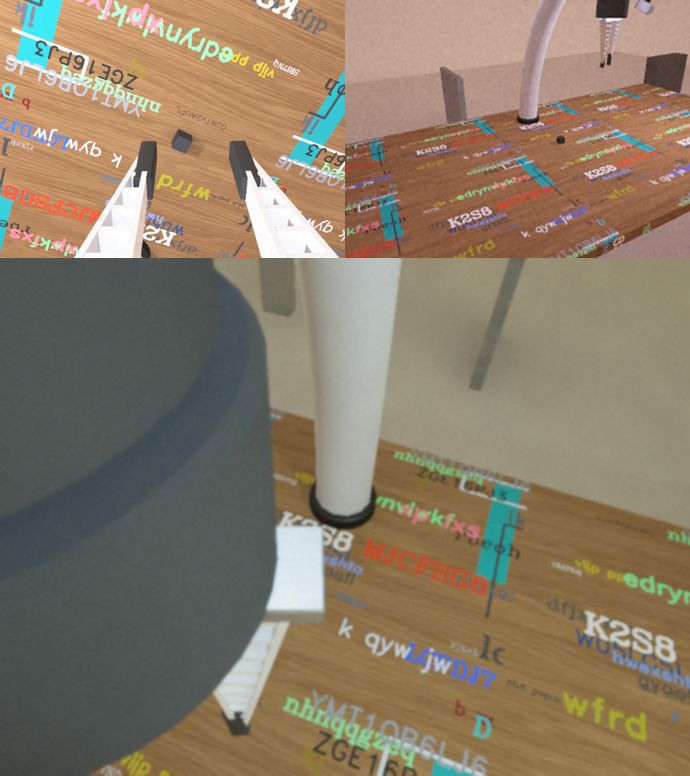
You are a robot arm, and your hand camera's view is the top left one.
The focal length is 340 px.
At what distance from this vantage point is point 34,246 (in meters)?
0.55

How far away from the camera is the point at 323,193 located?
20.16 inches

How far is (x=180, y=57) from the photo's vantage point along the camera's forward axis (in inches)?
16.48

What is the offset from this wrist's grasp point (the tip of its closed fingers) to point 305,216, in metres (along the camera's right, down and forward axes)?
(0.201, 0.129, 0.370)

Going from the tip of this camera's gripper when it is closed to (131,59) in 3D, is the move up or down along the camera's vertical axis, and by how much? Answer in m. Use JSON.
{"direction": "up", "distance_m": 0.098}

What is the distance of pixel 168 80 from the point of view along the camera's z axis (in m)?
0.43

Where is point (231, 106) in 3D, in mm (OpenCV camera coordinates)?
(79, -30, 448)

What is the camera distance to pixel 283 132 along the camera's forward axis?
46.6 cm

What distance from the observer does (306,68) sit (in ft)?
1.40

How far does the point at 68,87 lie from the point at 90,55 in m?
0.05

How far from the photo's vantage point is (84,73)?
0.43 m

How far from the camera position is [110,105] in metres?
0.45

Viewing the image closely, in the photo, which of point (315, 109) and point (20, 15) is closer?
point (20, 15)

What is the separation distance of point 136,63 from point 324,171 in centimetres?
31.5

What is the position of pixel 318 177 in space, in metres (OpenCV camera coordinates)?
(0.217, 0.072, 0.499)

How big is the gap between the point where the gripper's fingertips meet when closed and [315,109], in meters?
0.34

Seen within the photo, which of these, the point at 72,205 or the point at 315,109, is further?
the point at 72,205

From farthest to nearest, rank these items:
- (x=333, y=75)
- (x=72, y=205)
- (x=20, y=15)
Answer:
(x=72, y=205) > (x=333, y=75) > (x=20, y=15)

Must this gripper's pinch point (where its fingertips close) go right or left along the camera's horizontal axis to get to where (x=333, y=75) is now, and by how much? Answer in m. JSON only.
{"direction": "right", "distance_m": 0.198}

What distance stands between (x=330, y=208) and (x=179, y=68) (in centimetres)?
32.9

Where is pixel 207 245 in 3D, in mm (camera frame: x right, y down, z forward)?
(58, 194, 556)

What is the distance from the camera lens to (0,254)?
55.9cm

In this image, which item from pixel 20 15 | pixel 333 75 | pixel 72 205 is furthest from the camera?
pixel 72 205

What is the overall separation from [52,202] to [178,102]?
251 mm

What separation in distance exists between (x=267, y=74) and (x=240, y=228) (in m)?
0.26
